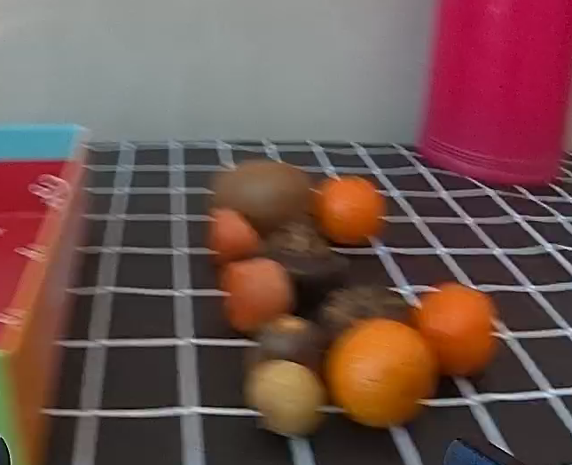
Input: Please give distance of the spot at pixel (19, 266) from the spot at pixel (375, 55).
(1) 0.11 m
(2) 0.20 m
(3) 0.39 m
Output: (3)
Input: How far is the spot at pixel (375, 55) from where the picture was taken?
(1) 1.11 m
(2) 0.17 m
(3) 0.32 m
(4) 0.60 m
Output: (4)
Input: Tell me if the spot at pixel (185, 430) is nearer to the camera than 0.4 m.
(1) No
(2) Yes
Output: (2)
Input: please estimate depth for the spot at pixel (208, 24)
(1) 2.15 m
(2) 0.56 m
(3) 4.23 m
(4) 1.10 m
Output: (2)
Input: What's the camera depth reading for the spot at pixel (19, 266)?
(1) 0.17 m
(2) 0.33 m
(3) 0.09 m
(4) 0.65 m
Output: (2)
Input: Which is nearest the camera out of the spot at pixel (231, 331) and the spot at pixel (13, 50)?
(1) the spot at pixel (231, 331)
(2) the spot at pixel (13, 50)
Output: (1)
